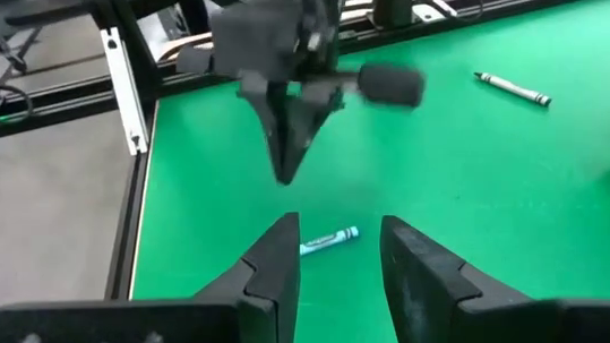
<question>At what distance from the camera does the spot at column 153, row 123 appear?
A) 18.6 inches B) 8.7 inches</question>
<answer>A</answer>
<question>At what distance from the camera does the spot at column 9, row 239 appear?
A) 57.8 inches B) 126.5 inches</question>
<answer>A</answer>
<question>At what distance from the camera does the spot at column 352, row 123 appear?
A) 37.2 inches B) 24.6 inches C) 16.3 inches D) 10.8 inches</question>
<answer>C</answer>
